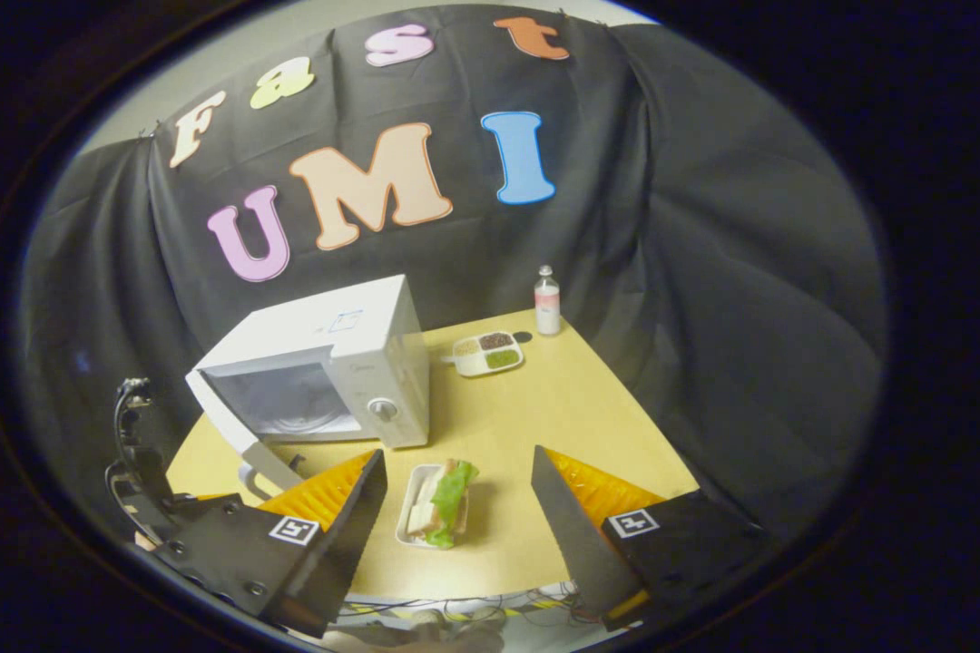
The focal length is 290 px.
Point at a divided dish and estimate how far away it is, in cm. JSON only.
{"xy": [488, 352], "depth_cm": 67.3}
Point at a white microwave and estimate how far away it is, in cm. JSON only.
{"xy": [363, 340], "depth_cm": 37.5}
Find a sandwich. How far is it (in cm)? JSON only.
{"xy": [443, 501], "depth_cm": 25.1}
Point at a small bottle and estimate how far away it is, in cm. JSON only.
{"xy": [546, 301], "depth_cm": 66.7}
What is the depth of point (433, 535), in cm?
22.1
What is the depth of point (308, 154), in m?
0.55
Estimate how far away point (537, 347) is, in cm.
67.5
